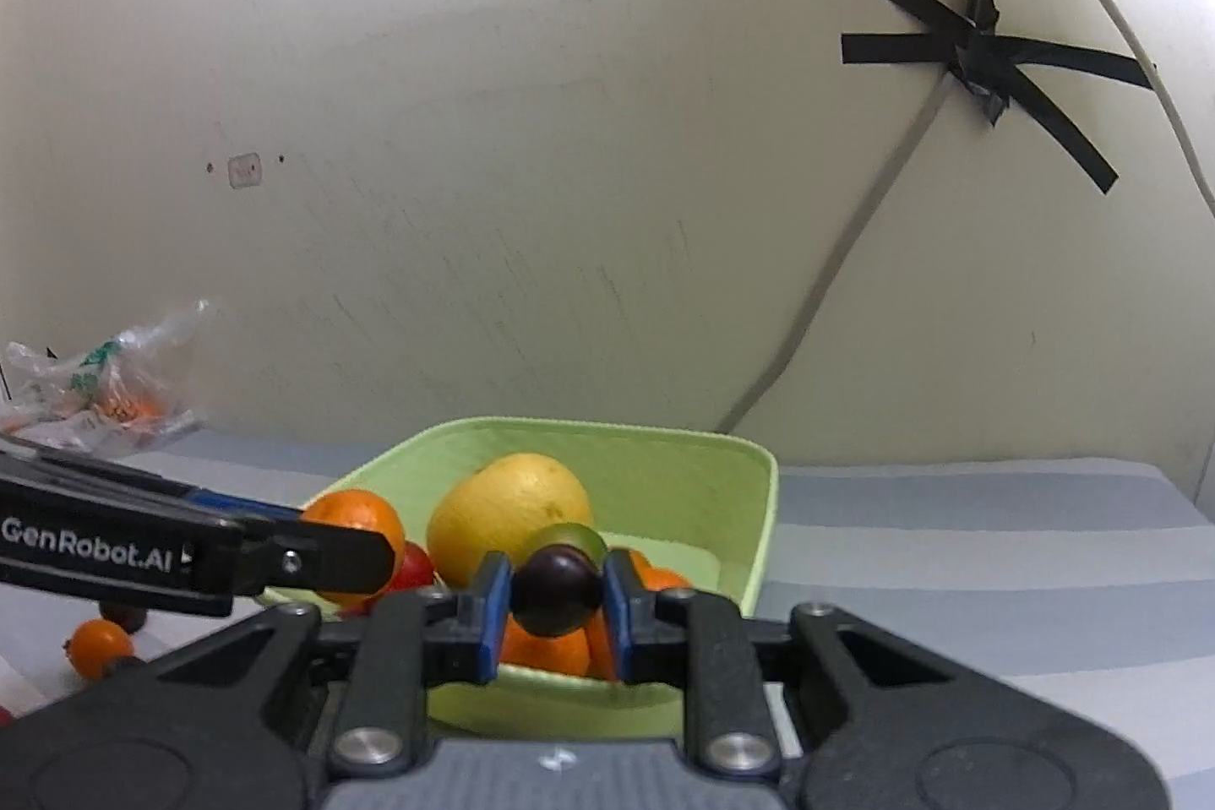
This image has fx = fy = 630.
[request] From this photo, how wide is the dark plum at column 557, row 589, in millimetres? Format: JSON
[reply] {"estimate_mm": 22}
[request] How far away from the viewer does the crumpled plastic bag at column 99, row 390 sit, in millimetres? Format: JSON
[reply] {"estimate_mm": 455}
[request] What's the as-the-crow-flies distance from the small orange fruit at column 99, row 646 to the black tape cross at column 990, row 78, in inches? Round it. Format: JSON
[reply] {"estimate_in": 21}
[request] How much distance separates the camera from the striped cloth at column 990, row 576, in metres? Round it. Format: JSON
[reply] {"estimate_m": 0.23}
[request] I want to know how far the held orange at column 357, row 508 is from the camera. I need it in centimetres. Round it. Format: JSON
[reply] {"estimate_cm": 19}
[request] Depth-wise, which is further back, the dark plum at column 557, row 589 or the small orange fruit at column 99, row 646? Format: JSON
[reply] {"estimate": "small orange fruit"}
